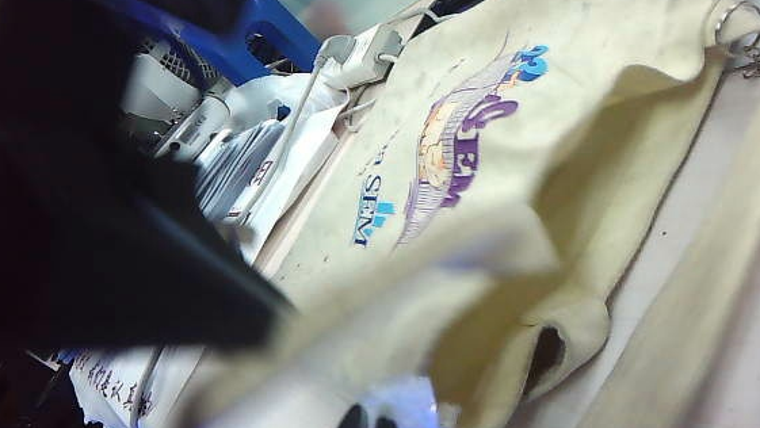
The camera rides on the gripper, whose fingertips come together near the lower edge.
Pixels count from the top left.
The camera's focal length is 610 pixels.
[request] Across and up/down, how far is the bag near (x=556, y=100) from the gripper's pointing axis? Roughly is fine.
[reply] 8 centimeters right, then 6 centimeters down
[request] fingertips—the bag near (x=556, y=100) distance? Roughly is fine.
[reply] around 27 centimeters
